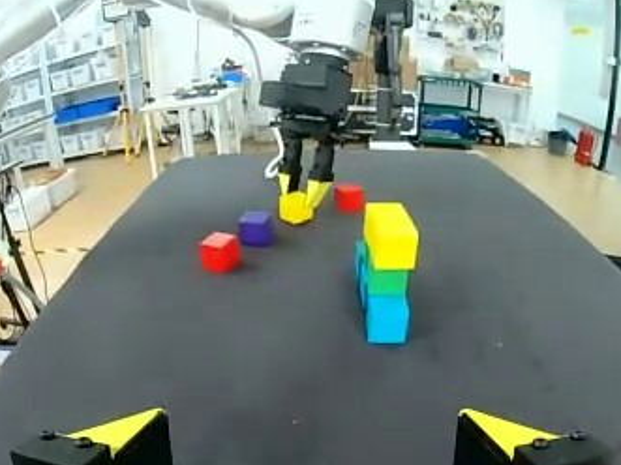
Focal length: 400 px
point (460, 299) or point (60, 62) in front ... Point (460, 299).
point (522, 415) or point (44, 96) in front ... Point (522, 415).
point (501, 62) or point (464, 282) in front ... Point (464, 282).
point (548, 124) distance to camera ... 4.5 meters.
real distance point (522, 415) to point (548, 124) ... 5.4 meters.
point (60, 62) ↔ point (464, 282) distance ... 5.1 meters.
